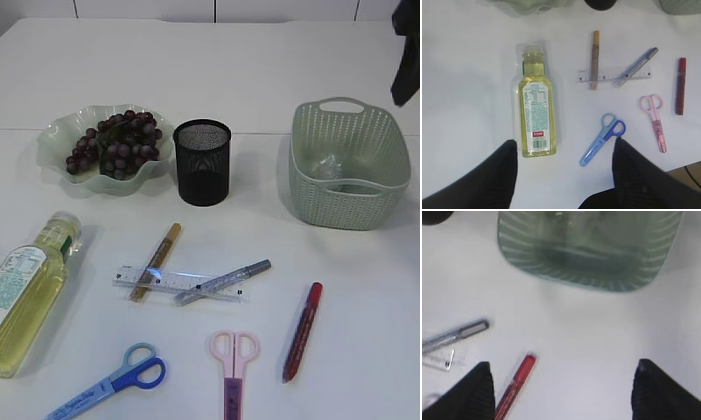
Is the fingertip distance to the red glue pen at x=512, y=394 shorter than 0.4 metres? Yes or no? yes
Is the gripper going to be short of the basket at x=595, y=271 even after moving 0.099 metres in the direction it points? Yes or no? yes
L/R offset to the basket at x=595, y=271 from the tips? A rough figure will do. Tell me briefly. 0.04 metres to the right, roughly.
